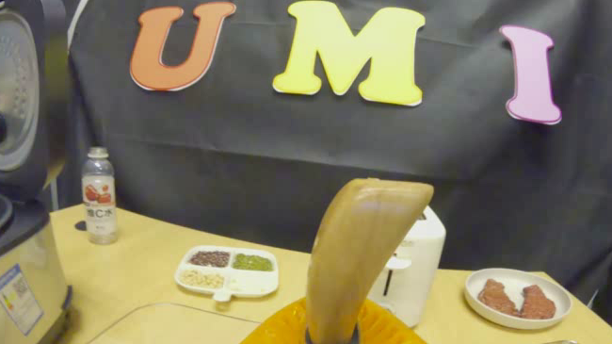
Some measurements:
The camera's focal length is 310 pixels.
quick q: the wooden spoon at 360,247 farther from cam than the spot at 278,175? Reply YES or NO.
NO
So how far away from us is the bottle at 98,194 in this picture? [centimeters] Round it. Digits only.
45
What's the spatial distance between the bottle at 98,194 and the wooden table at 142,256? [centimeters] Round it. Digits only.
15
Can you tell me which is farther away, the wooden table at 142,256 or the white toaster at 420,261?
wooden table
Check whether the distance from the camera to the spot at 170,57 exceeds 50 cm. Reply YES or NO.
YES
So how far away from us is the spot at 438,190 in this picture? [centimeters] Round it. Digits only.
66
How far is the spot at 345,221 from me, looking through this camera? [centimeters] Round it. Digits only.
9
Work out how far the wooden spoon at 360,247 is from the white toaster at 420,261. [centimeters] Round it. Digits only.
27
